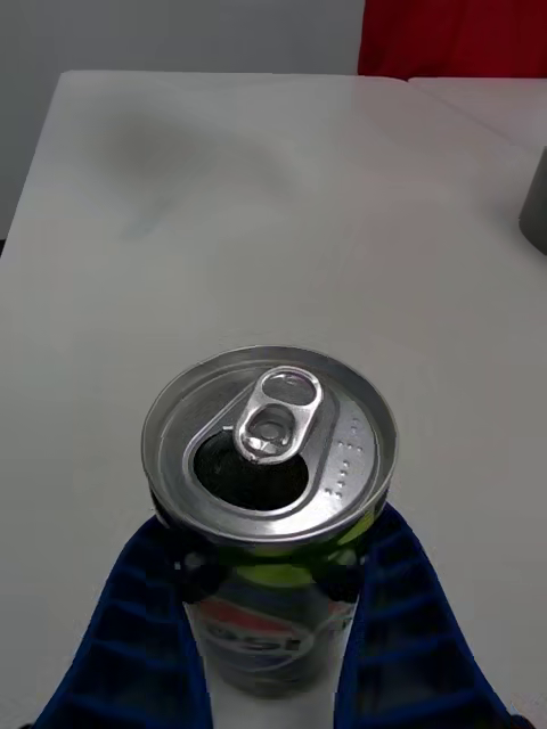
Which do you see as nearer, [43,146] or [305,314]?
[305,314]

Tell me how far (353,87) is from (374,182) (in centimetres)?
39.9

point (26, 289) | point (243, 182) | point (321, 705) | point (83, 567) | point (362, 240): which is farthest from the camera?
point (243, 182)

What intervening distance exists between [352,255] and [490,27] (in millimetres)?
1081

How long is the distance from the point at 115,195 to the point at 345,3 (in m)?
1.210

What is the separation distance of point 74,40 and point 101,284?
1.266 metres

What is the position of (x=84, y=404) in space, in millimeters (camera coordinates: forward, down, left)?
(217, 18, 89)

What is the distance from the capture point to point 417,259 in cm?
35.2

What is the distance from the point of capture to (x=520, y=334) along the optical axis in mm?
291

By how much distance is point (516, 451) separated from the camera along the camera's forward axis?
0.724 feet

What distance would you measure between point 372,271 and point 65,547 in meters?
0.265

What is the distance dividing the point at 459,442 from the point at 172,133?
1.554 ft

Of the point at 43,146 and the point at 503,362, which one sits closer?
the point at 503,362

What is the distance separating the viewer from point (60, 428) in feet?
0.670

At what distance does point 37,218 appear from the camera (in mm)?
341

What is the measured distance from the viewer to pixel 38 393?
21.7 cm

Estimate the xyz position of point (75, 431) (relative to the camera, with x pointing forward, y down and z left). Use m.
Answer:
(0.205, 0.029, 0.089)

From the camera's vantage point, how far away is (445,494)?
0.200 meters

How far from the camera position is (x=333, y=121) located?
1.940 ft

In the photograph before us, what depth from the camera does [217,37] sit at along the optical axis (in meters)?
1.207

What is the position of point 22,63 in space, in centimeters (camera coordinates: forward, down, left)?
(118.6, -81.7, 66.0)

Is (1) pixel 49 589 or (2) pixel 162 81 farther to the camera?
(2) pixel 162 81

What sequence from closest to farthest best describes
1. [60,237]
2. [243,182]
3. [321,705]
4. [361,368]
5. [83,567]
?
1. [321,705]
2. [83,567]
3. [361,368]
4. [60,237]
5. [243,182]
